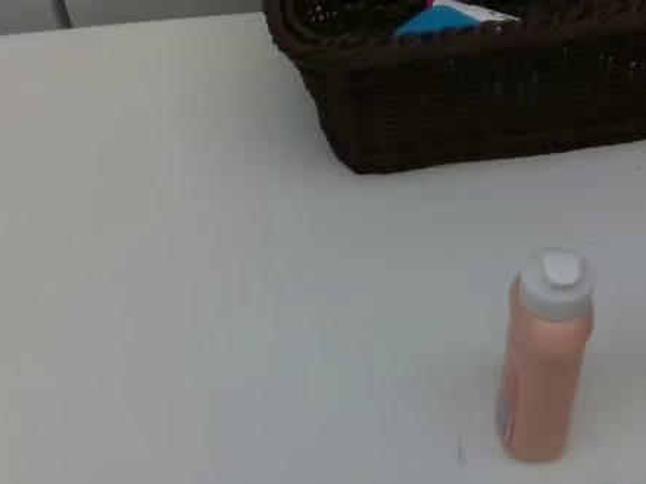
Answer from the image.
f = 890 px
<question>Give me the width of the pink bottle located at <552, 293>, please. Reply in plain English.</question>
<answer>About 3.2 cm, judging by the image.</answer>
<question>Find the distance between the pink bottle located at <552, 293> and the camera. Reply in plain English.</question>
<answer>34.0 cm, roughly.</answer>
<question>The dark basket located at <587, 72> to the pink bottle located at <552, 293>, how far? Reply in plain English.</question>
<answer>21.0 cm or so.</answer>
